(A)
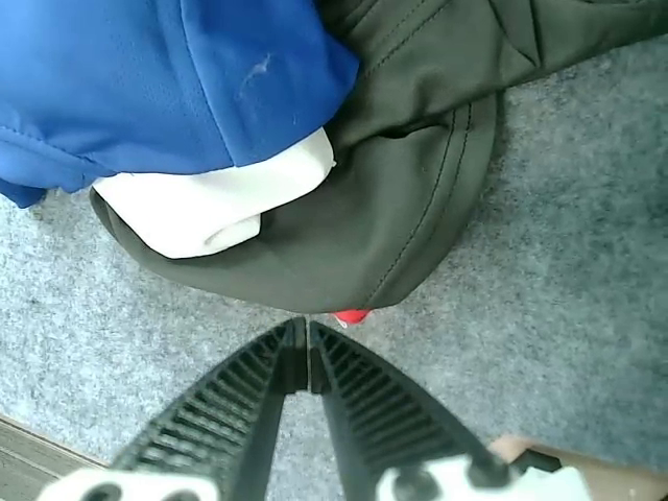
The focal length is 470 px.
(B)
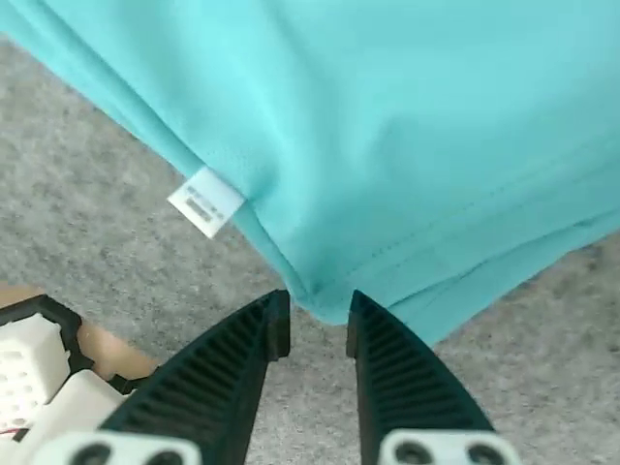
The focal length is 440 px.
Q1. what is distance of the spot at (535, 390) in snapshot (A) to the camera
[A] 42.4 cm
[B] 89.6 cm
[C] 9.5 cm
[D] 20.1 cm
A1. [D]

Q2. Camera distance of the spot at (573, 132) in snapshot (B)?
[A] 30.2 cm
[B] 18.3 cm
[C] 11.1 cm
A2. [C]

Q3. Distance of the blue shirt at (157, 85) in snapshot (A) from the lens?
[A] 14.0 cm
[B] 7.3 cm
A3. [A]

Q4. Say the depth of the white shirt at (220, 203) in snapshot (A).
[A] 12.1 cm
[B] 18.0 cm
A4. [B]

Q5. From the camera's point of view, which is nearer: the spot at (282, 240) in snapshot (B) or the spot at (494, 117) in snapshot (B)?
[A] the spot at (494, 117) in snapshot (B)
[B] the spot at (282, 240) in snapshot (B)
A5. [A]

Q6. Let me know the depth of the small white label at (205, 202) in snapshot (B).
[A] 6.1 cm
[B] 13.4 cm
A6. [B]

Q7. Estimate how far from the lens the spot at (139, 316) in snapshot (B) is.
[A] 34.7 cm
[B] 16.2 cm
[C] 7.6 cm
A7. [B]

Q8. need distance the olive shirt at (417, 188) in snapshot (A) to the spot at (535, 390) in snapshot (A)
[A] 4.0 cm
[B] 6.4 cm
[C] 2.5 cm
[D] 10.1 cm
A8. [D]

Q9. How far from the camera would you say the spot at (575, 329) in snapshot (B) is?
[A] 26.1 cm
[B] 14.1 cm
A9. [B]

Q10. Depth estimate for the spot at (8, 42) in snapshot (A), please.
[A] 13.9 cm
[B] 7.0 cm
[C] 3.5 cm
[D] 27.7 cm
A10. [A]

